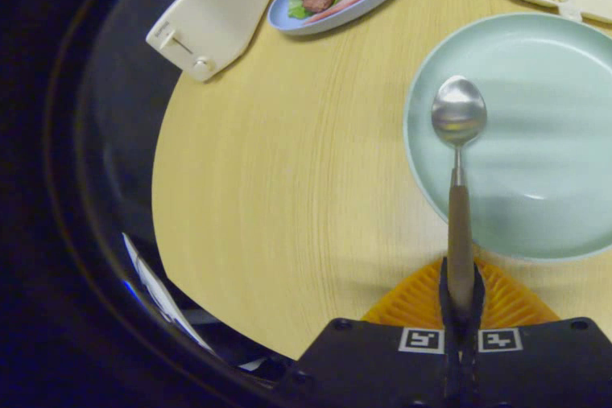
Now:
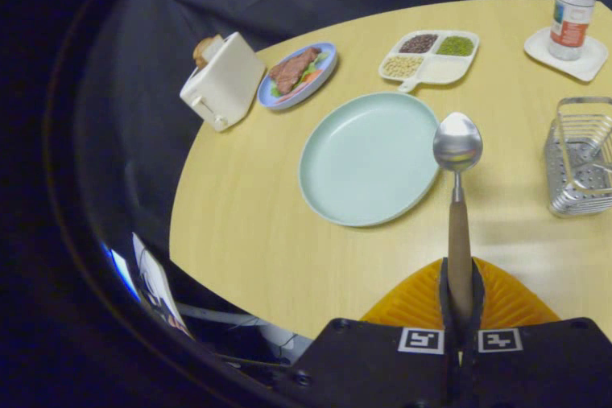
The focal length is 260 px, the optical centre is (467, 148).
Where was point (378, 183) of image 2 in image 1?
[577, 172]
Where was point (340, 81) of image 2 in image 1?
out of view
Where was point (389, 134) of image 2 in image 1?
[570, 84]
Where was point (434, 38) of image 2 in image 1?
out of view
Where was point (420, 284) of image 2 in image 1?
on the gripper
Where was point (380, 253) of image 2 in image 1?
[587, 285]
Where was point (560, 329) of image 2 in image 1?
on the gripper
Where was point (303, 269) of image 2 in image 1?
hidden
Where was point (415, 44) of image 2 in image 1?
out of view
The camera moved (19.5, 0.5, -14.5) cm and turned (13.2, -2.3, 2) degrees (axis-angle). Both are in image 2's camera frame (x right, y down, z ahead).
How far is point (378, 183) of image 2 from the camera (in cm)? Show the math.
Match in image 1: (577, 172)
Lens distortion: too large to triangulate
Depth ≈ 30.4 cm
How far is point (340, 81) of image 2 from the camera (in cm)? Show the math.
Match in image 1: out of view, so can't triangulate
Depth ≈ 43.5 cm
